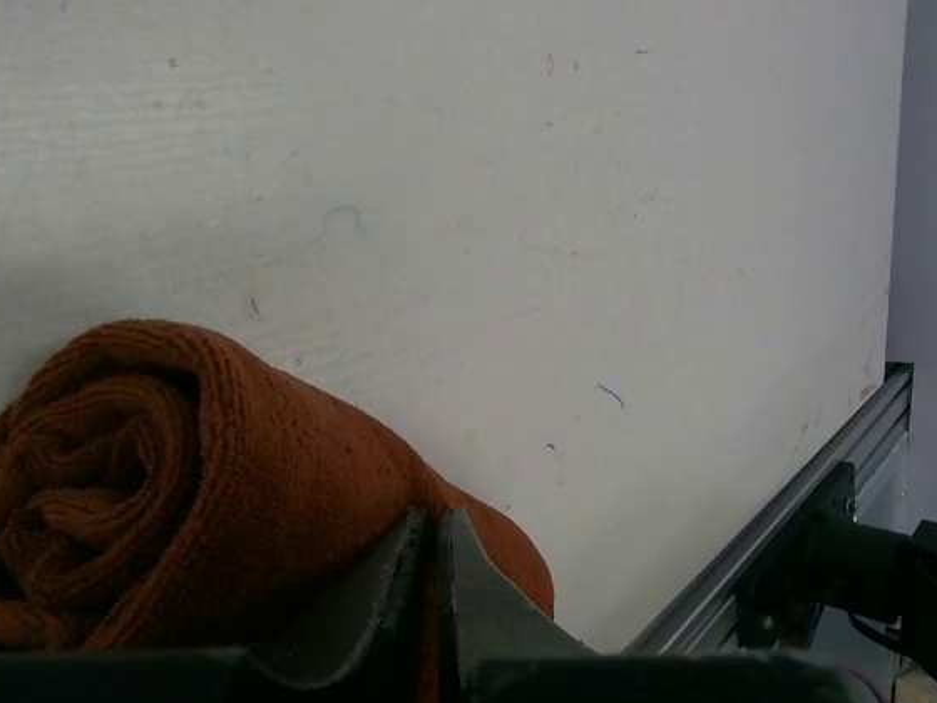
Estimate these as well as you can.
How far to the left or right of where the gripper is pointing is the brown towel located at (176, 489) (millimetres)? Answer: Left 39 mm
